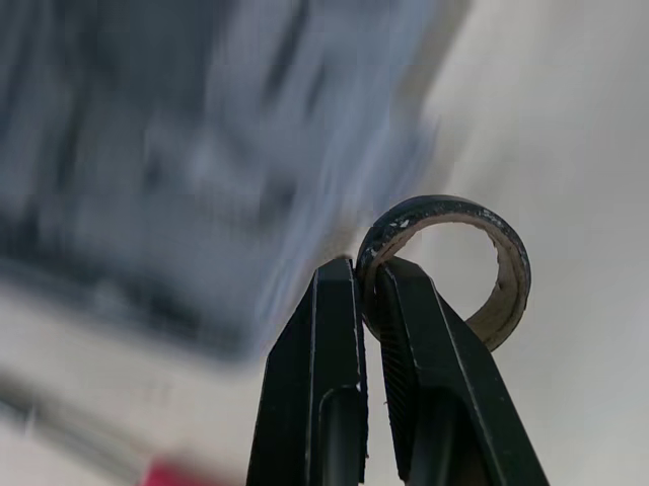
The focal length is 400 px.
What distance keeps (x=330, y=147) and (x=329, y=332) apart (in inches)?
3.81

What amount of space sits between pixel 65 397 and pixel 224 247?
10.3 cm

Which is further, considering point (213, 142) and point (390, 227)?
point (213, 142)

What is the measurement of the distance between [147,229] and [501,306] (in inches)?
5.03

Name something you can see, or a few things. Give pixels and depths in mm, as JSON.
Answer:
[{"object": "dark tape roll", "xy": [502, 278], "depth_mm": 90}]

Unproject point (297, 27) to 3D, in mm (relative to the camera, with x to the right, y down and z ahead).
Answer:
(-10, -75, 138)

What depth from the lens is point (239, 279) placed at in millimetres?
163

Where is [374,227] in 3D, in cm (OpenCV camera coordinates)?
(1.0, -0.4, 8.6)

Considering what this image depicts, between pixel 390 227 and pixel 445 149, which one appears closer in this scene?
pixel 390 227

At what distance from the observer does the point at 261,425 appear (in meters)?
0.06

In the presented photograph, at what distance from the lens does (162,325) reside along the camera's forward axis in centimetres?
15.9

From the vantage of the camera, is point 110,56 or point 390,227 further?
point 110,56

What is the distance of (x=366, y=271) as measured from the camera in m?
0.09

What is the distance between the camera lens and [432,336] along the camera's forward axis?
6.4 centimetres

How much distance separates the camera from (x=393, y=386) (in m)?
0.07

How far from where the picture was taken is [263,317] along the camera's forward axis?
6.51 inches

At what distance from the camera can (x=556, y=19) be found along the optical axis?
0.15 metres

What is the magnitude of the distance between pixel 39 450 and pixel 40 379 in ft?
0.13
